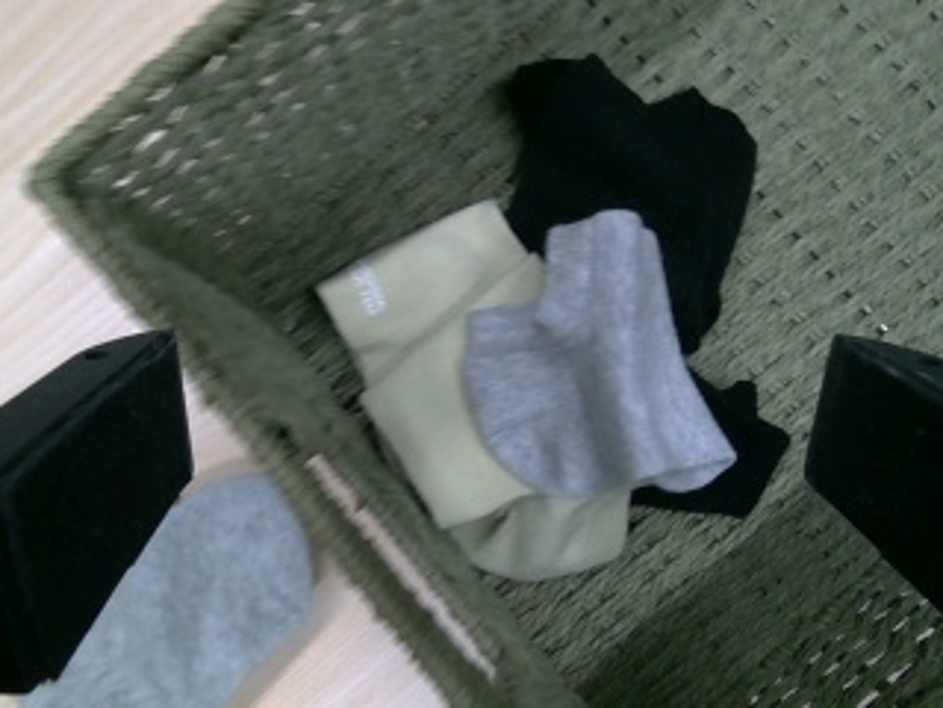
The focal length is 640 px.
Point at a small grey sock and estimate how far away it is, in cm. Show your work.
Location: (599, 426)
Opposite edges: (475, 413), (677, 339)
Span in the image = sqrt((677 - 475)^2 + (413 - 339)^2) = 215 px
True span: about 6.9 cm
Depth = focal length * true span / span in the image = 640 * 6.9 / 215 = 20.5 cm
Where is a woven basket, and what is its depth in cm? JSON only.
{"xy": [313, 128], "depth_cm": 21.4}
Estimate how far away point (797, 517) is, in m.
0.247
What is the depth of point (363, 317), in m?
0.240
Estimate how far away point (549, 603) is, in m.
0.249
